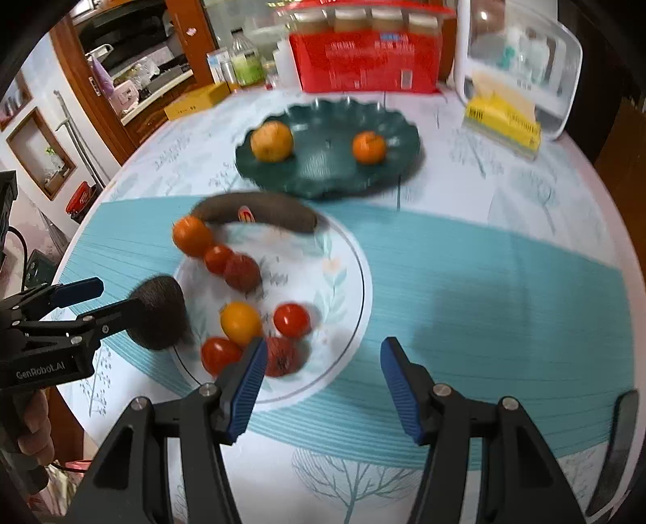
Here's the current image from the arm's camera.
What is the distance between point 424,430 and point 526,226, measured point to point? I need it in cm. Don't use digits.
twenty-seven centimetres
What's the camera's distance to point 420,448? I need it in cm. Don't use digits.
fourteen centimetres
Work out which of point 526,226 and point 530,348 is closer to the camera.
point 530,348
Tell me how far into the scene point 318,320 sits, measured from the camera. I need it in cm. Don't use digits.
nineteen centimetres
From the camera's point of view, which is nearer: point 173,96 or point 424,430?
point 424,430
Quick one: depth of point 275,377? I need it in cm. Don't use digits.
eighteen centimetres
